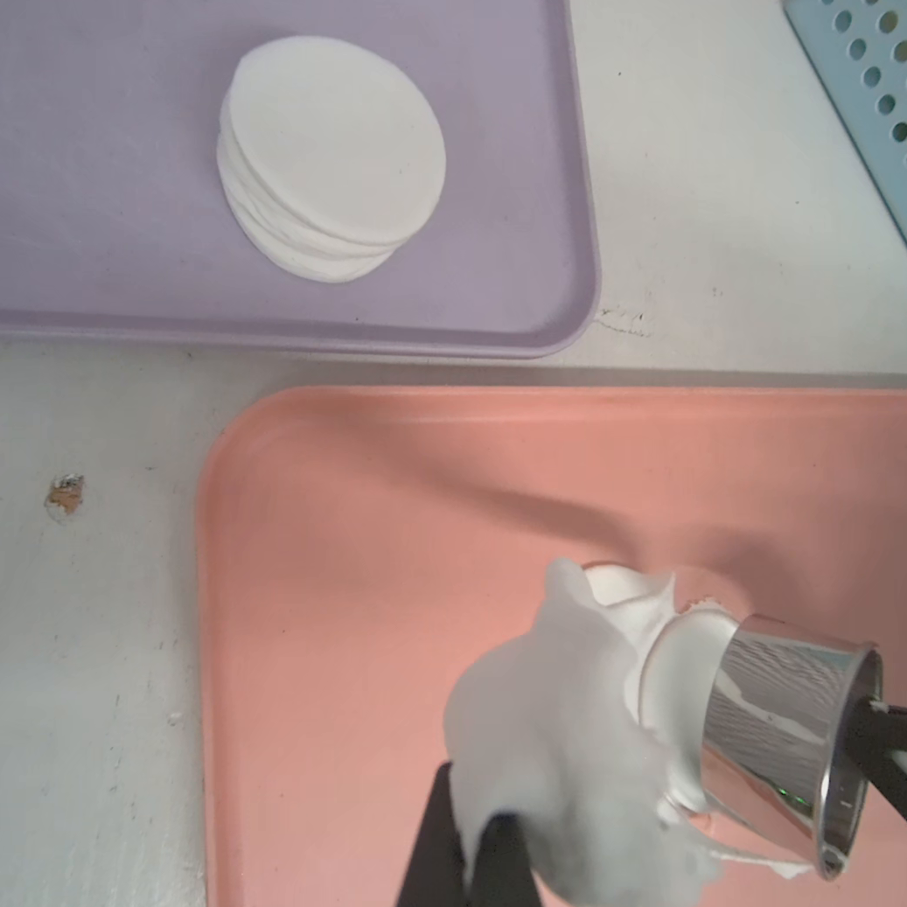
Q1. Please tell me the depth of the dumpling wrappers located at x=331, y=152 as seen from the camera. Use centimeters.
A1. 18.4 cm

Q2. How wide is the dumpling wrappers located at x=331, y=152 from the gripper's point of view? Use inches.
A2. 2.8 in

